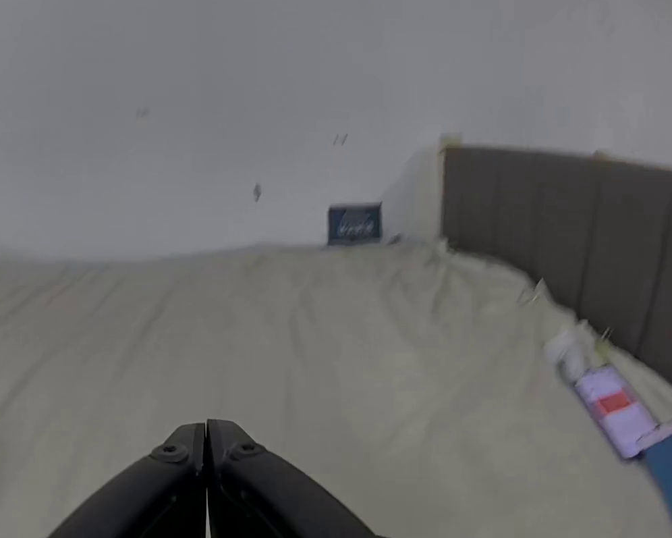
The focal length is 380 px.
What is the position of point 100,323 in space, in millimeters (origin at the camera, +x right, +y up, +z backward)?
(-425, -106, -604)

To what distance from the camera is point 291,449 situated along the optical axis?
1.256 ft

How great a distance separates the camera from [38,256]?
1.030m

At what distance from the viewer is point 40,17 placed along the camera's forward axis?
797 mm

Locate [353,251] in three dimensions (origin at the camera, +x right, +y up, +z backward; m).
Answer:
(0.051, 0.048, -1.072)

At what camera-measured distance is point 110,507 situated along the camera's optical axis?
0.055 meters

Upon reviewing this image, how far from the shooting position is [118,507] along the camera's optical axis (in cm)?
5.5

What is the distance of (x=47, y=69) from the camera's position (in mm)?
863

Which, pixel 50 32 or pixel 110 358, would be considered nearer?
pixel 110 358

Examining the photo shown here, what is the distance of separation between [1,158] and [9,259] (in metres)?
0.375

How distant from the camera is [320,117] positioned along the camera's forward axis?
1.120 m

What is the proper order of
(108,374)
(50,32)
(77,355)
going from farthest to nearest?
(50,32) > (77,355) > (108,374)

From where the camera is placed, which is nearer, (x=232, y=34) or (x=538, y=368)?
(x=538, y=368)

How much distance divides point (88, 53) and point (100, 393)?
3.492ft

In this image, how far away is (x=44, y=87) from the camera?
0.878m

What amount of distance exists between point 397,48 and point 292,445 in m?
1.164

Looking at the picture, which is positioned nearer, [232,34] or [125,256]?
[232,34]

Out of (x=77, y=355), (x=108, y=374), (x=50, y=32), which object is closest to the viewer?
(x=108, y=374)

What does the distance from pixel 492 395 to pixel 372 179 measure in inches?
34.06

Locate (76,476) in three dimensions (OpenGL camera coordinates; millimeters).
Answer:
(-247, -222, -291)

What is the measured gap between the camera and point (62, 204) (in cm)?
100.5

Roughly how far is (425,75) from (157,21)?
860mm

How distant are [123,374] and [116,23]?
3.506 feet
